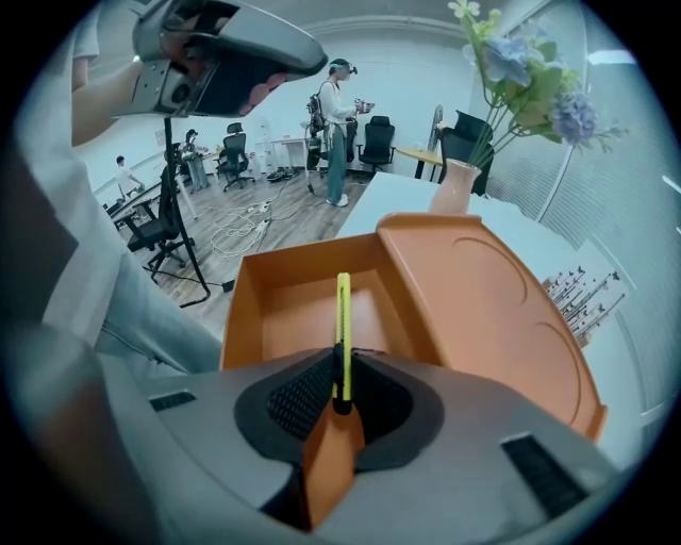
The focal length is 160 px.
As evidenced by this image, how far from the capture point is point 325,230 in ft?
5.756

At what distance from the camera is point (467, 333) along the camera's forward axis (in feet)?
0.265

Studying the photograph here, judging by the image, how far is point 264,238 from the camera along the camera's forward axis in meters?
1.666

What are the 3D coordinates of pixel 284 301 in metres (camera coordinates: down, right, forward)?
(0.037, -0.063, 0.172)

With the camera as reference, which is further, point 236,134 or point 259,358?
point 236,134

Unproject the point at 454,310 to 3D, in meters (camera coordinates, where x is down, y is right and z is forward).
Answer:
(0.028, 0.077, 0.092)

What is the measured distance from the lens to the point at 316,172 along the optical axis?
11.085ft

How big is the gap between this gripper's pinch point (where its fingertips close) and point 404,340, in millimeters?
75

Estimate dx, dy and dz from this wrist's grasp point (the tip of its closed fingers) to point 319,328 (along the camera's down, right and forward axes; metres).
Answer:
(0.006, -0.013, 0.045)

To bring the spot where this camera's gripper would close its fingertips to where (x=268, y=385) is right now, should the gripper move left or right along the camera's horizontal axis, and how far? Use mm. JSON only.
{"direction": "left", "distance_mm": 22}

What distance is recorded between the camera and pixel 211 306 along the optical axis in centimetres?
109.0

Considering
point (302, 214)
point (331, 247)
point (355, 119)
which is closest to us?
point (331, 247)

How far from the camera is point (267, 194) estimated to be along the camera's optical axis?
101.89 inches

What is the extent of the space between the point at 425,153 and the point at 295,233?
1587 mm

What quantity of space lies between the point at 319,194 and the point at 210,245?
1.773 m

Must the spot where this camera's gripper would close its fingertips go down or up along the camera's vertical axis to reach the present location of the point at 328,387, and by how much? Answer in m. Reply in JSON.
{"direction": "down", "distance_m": 0.026}

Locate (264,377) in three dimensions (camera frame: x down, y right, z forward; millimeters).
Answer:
(47, -33, 58)

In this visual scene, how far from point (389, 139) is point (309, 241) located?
7.893ft

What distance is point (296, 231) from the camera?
1.748 meters

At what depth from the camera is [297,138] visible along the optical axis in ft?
8.952

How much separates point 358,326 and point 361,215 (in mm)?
235

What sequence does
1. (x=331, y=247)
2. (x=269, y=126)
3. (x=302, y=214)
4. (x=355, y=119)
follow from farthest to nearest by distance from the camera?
(x=269, y=126), (x=355, y=119), (x=302, y=214), (x=331, y=247)

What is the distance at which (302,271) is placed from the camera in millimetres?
175

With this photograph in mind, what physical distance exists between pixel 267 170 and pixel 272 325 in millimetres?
4413

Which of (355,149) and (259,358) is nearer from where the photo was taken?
(259,358)

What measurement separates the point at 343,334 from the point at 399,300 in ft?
0.192

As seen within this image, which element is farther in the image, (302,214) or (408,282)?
(302,214)
